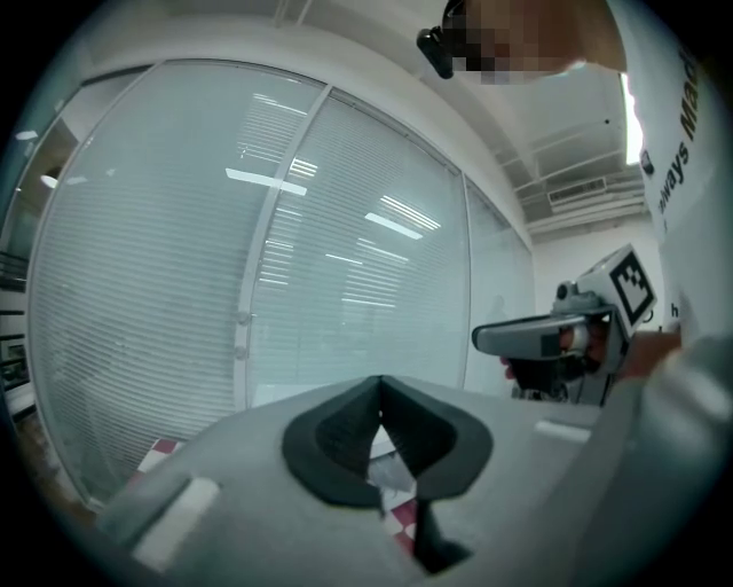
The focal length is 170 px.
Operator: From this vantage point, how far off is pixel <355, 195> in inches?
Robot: 25.5
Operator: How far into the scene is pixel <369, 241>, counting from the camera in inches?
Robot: 26.0
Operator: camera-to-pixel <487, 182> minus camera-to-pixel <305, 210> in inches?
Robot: 35.7
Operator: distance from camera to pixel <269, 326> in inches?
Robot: 18.1
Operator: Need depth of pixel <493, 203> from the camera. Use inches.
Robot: 57.0
